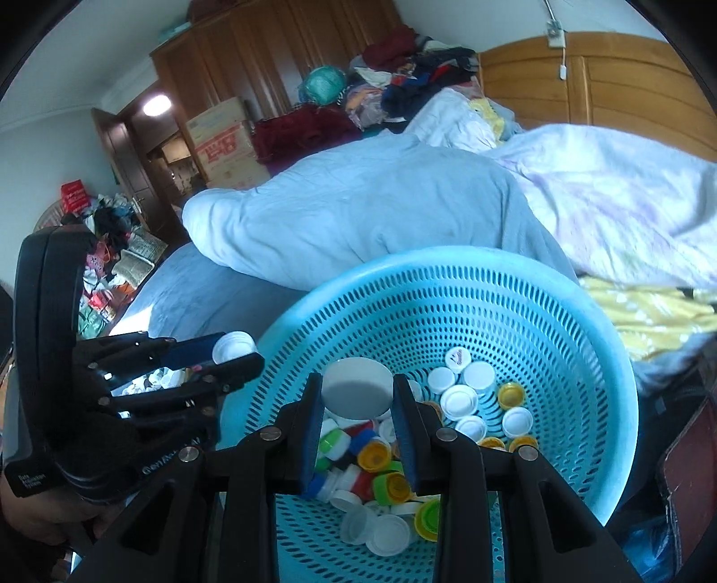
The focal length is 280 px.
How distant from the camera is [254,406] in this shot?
0.836 feet

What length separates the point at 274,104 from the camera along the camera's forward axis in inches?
62.80

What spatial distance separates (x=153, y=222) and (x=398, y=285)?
256.4cm

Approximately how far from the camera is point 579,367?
175mm

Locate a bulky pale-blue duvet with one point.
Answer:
(359, 211)

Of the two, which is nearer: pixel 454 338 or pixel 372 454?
pixel 372 454

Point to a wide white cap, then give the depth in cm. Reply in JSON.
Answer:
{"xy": [233, 346], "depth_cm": 17.9}

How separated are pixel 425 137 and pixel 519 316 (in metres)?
1.009

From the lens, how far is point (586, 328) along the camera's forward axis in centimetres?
16.8

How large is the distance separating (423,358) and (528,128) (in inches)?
45.79

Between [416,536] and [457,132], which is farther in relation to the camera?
[457,132]

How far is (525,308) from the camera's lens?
247 millimetres

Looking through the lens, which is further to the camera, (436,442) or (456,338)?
(456,338)

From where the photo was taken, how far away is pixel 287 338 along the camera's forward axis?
30.7 cm

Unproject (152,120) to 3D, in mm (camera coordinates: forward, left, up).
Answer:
(1889, 2229, 2101)

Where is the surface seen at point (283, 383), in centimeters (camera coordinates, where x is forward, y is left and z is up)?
(29.5, 7.8, -8.3)

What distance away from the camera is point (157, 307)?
78.7 centimetres

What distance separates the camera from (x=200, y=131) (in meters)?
1.354

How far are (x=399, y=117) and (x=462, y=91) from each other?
367 millimetres

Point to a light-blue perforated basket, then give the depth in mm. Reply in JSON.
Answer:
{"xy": [560, 341], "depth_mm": 206}
